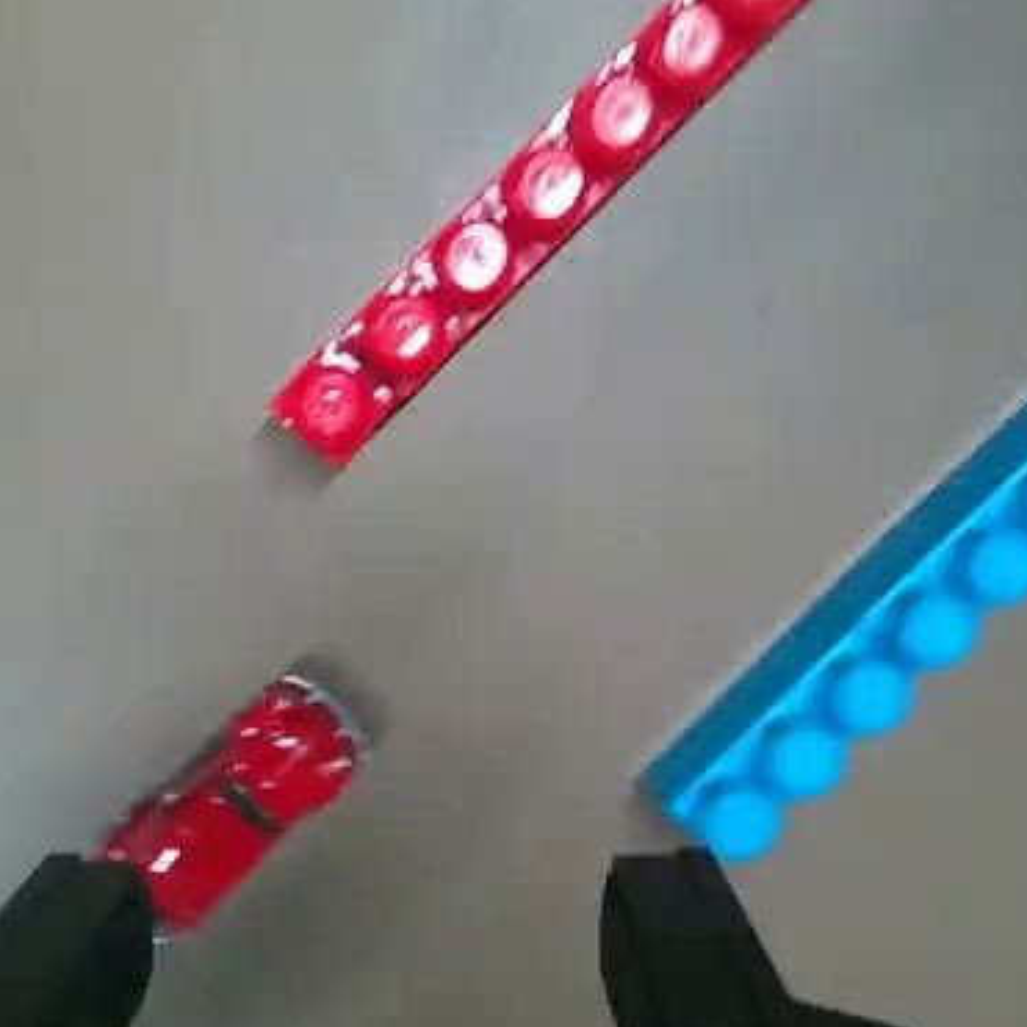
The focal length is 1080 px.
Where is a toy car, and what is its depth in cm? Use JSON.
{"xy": [283, 762], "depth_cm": 37.5}
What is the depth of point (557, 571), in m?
0.406
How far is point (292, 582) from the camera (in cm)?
39.9
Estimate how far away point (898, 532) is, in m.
0.407
